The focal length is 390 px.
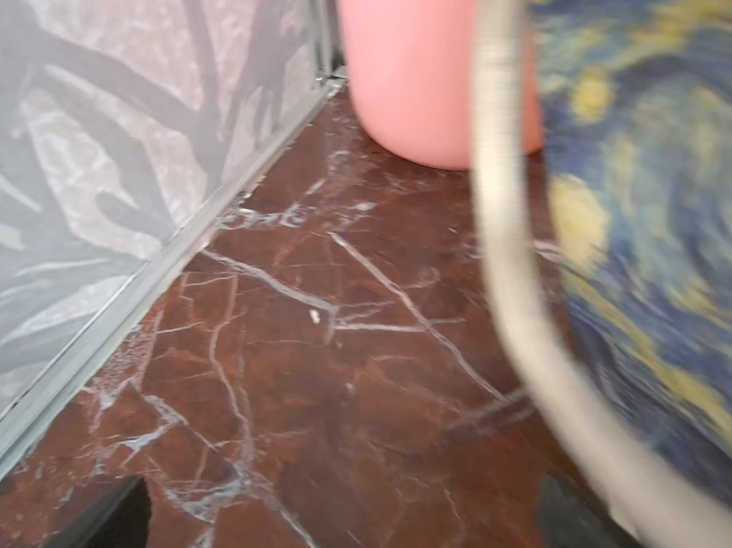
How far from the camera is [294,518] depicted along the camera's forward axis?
0.166 metres

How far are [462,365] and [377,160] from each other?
166mm

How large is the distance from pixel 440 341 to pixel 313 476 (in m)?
0.090

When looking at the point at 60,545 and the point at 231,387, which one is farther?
the point at 231,387

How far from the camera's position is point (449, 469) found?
176 mm

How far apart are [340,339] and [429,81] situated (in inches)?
6.07

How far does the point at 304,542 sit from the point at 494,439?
93mm

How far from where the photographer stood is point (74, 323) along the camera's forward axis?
0.901 feet

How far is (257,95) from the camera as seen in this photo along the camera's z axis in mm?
386

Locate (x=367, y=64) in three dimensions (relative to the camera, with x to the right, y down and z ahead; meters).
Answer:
(0.000, -0.133, 0.267)

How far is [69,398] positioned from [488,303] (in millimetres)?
232

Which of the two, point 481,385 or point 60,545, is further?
point 481,385

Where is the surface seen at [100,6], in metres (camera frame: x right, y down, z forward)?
(-0.166, -0.157, 0.234)

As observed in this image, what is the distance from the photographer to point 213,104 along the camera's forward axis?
1.113ft

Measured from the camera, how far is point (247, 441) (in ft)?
0.610

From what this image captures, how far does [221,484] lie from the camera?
17.5 centimetres

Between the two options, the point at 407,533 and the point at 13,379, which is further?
the point at 13,379

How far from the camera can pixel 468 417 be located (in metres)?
0.190

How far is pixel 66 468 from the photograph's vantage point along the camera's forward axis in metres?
0.180

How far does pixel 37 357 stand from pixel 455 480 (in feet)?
0.916

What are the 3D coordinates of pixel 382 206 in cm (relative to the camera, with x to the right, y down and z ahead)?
(1.1, -4.4, 27.7)

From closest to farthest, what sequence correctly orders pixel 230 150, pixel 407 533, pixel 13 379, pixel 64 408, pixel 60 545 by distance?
pixel 60 545 < pixel 407 533 < pixel 64 408 < pixel 13 379 < pixel 230 150

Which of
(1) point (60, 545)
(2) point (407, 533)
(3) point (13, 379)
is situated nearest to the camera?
(1) point (60, 545)
